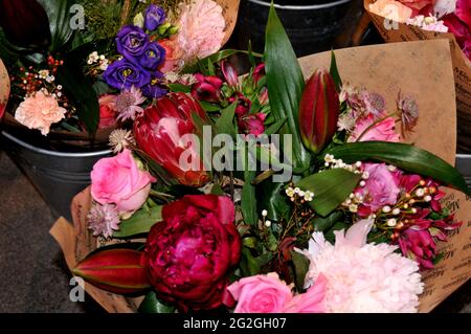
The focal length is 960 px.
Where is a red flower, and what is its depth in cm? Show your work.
Position in the image: (193, 251)
Opposite edges: (179, 308), (207, 195)
Apparent size = √((207 - 179)² + (308 - 195)²) = 116 px
Actual size ≈ 10.8 cm
Distance from the camera = focal length × actual size / apparent size = 960 × 10.8 / 116 = 89.4 cm
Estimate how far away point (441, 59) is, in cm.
100.1
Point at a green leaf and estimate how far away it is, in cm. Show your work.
Position in the image: (284, 84)
Opposite edges: (271, 6), (300, 165)
Apparent size = √((300 - 271)² + (165 - 6)²) = 162 px
Actual size ≈ 17.0 cm
Distance from the camera = focal length × actual size / apparent size = 960 × 17.0 / 162 = 100.7 cm
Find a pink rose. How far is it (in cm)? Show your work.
Position in the image: (261, 294)
Opposite edges: (231, 294), (291, 294)
Apparent size = 291 - 231 = 60 px
Actual size ≈ 5.6 cm
Distance from the camera = focal length × actual size / apparent size = 960 × 5.6 / 60 = 89.6 cm
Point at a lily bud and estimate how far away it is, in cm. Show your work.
Position in the image: (318, 111)
Opposite edges: (315, 152), (322, 68)
Apparent size = √((322 - 315)² + (152 - 68)²) = 84 px
Actual size ≈ 8.2 cm
Distance from the camera = focal length × actual size / apparent size = 960 × 8.2 / 84 = 93.7 cm
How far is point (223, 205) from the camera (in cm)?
92.5
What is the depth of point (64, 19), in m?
1.147
